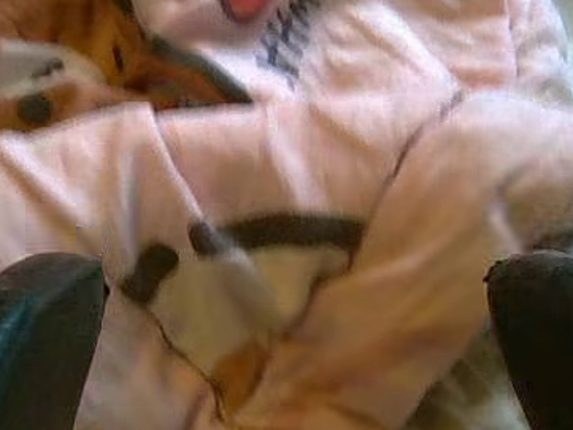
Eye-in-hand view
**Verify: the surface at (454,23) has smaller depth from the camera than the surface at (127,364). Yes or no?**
No.

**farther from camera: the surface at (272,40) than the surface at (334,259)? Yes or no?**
Yes.

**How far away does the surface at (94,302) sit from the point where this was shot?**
About 9.8 cm.

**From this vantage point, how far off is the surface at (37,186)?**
About 15.9 cm.

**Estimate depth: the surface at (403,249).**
About 17.4 cm.

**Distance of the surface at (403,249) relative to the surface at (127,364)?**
About 8.1 cm.

